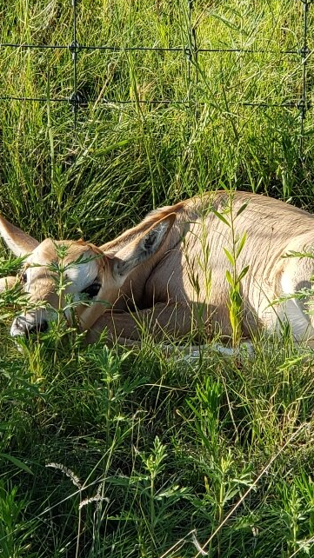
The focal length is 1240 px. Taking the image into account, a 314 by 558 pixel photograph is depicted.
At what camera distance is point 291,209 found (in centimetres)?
527

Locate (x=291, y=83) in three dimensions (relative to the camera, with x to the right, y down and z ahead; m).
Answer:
(0.64, -0.93, 5.91)

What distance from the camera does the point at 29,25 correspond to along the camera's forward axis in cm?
598

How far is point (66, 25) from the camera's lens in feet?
20.6

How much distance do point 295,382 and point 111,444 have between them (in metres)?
0.75

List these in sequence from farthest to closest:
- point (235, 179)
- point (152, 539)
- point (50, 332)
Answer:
point (235, 179) → point (50, 332) → point (152, 539)

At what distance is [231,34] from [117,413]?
265cm

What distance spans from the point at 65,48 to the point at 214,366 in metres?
2.32

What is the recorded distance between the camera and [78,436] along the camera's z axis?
3918mm

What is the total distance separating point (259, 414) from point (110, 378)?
592 millimetres

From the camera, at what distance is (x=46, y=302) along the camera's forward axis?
423 cm

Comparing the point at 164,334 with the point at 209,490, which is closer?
the point at 209,490

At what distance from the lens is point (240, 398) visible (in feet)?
13.7

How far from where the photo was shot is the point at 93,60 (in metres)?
6.09

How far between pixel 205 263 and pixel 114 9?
2.30m

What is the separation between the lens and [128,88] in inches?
233

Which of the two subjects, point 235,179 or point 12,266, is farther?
point 235,179

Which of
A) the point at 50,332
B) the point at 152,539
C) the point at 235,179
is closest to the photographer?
the point at 152,539

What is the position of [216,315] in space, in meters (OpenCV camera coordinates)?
(0.24, 0.15, 5.12)

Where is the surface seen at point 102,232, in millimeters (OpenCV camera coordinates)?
(-241, -205, 5457)

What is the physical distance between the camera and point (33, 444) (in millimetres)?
3904

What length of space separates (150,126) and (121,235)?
0.72 m

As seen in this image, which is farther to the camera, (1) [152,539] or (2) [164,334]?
(2) [164,334]
